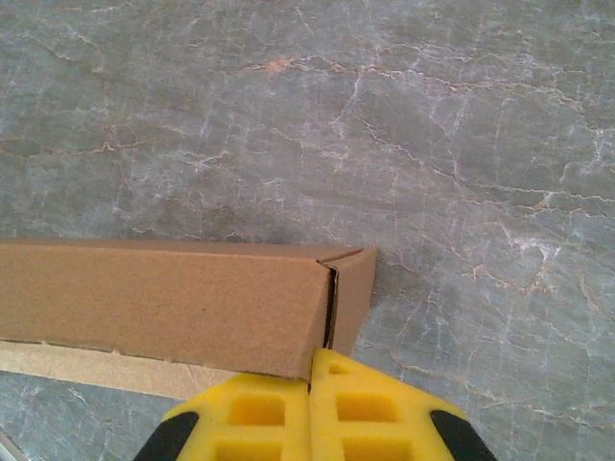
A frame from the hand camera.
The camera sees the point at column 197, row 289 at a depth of 9 cm.
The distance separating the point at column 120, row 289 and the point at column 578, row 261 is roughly 23 cm.
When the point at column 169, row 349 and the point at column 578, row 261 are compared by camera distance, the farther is the point at column 578, row 261.
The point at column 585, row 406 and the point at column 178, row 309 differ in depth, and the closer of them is the point at column 178, row 309.
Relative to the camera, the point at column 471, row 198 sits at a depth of 23 cm.
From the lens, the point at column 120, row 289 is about 10 cm away.
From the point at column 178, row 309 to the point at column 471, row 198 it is 19 cm.
